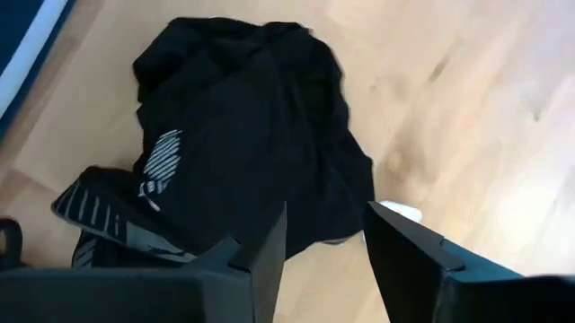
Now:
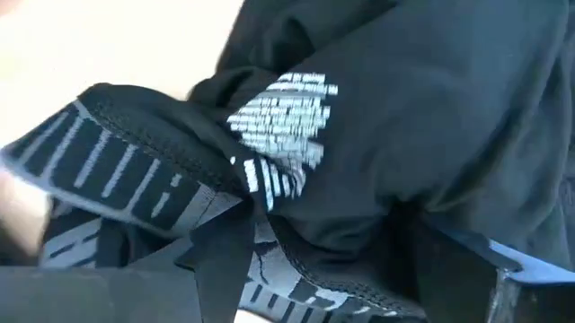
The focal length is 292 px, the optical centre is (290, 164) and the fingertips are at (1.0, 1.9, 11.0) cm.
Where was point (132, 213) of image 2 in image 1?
[107, 233]
